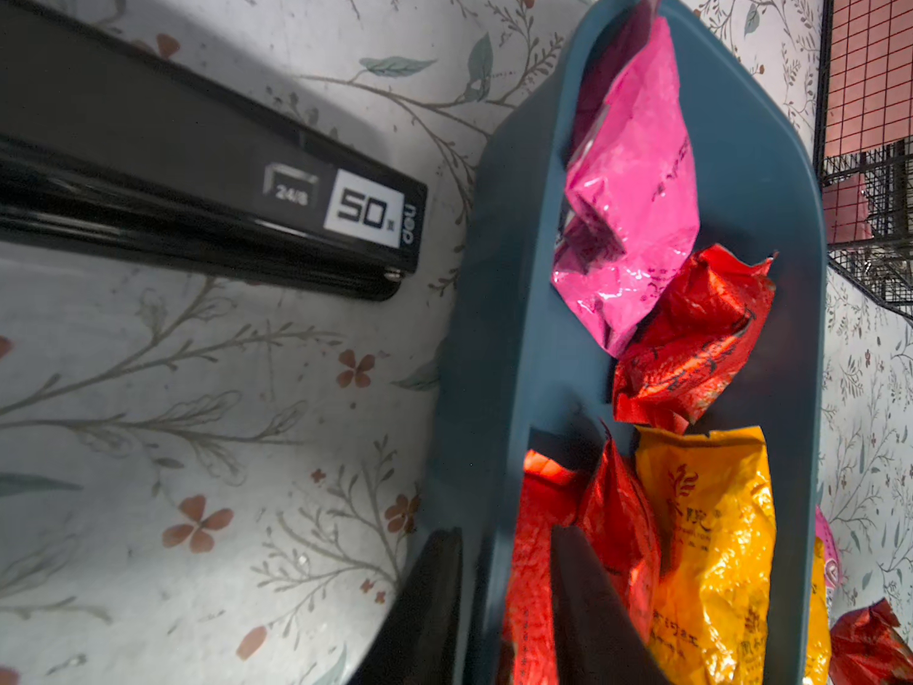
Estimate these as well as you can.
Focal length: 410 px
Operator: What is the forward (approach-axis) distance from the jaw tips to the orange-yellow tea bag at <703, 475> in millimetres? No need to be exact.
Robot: 58 millimeters
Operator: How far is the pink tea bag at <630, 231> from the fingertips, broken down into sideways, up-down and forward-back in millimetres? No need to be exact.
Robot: 39 millimeters to the right / 53 millimeters up / 57 millimeters forward
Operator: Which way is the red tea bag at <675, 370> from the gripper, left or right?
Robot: right
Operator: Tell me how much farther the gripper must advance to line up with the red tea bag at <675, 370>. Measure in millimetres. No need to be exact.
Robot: 83 millimeters
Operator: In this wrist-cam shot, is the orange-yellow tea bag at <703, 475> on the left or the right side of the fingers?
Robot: right
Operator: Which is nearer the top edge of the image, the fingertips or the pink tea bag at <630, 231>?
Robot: the pink tea bag at <630, 231>
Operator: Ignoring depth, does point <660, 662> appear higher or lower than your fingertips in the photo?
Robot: lower
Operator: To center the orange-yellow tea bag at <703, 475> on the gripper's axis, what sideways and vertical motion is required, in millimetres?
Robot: 82 millimeters to the right / 40 millimeters down
